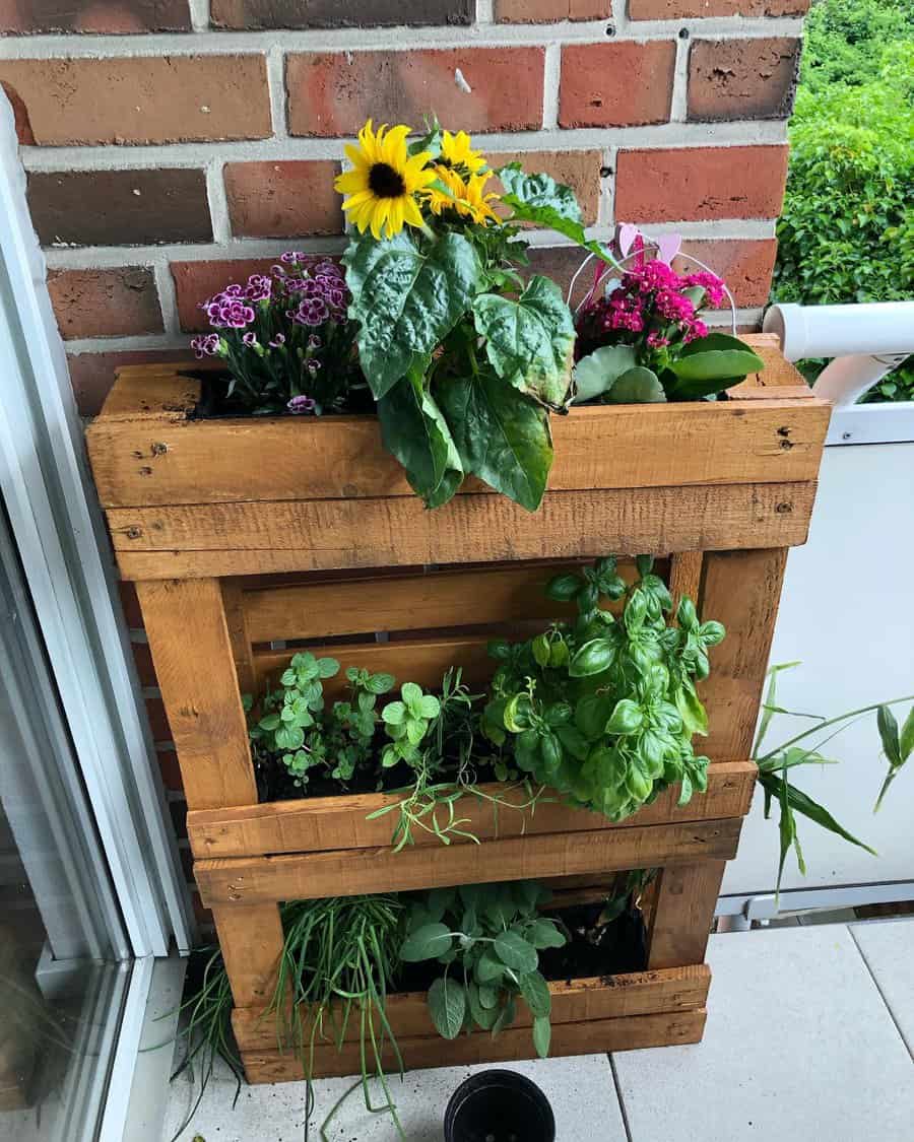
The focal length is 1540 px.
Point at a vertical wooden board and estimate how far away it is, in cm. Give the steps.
Position in the image: (199, 688)
Endpoints: (176, 579), (226, 805)
Apparent size = sqrt((226 - 176)^2 + (805 - 579)^2) = 231 px
True size: about 21.6 cm
Distance from the camera = focal length * true size / apparent size = 1540 * 21.6 / 231 = 144.0 cm
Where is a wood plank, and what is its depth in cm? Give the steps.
Position in the image: (373, 472)
Endpoints: (92, 466), (824, 438)
Apparent size = sqrt((824 - 92)^2 + (466 - 438)^2) = 733 px
True size: about 62.4 cm
Distance from the camera = focal length * true size / apparent size = 1540 * 62.4 / 733 = 131.1 cm
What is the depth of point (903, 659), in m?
1.788
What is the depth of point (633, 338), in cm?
134.6
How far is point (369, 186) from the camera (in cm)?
120.4
